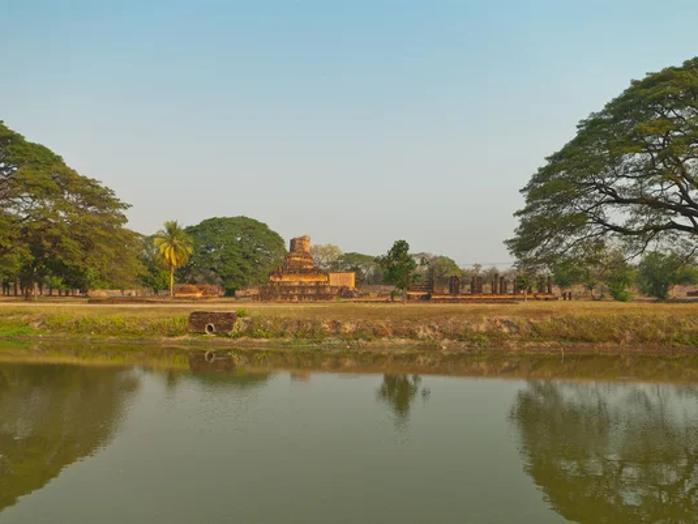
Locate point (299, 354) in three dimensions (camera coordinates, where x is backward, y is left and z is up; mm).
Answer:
(-19865, 1922, -3579)

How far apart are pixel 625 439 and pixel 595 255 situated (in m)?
17.1

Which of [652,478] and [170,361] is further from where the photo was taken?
[170,361]

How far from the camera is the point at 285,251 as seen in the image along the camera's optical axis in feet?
217

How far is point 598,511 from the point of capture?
6.63 m

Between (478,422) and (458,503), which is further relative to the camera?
(478,422)

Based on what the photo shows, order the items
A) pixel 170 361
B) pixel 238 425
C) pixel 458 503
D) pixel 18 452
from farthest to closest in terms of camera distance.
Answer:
1. pixel 170 361
2. pixel 238 425
3. pixel 18 452
4. pixel 458 503

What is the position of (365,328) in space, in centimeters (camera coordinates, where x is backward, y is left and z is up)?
(-2221, -72, -287)

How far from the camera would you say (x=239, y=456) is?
8.23 m

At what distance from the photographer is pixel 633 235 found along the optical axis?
24552mm

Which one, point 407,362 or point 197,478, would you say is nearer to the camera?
point 197,478

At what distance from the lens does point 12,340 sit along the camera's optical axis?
2250cm

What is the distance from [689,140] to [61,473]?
79.3 ft

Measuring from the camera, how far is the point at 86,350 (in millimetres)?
20405

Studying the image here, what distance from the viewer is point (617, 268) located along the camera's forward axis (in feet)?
82.2

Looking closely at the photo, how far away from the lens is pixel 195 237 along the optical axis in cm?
6287

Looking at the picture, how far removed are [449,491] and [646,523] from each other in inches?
92.0

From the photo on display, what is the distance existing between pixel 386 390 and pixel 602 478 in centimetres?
680

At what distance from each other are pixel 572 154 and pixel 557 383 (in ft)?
45.9

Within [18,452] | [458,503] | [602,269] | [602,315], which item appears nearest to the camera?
[458,503]

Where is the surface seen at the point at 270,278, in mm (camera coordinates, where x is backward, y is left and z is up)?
(-42822, 6539, -1420)

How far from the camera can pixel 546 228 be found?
24.7 m

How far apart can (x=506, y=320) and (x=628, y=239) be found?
791cm
